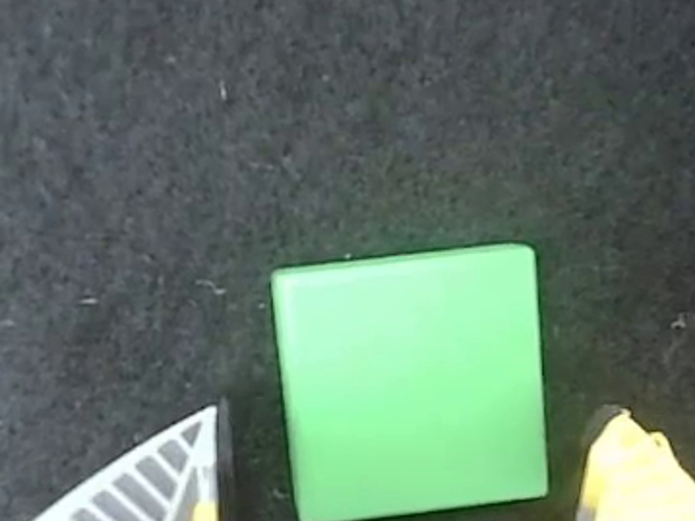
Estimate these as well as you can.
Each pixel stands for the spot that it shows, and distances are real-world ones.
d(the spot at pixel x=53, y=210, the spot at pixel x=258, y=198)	31 millimeters
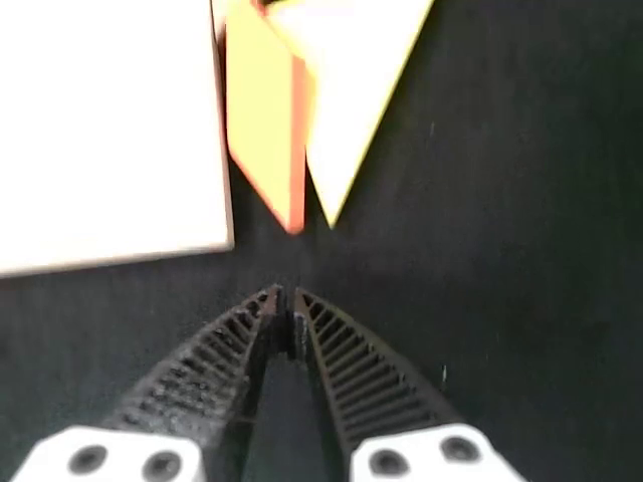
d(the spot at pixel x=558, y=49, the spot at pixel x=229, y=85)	110 millimeters
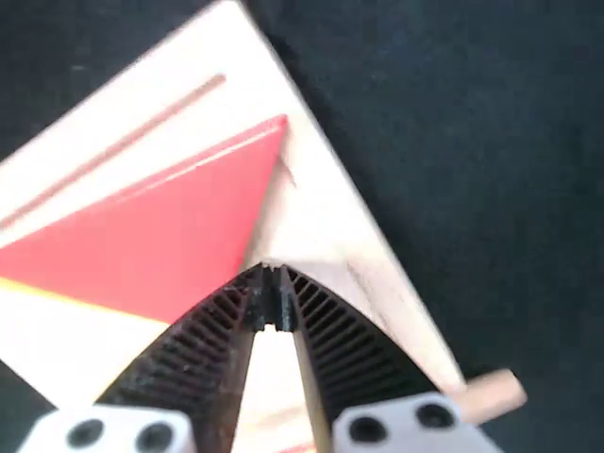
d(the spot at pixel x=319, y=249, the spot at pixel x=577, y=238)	70 millimeters
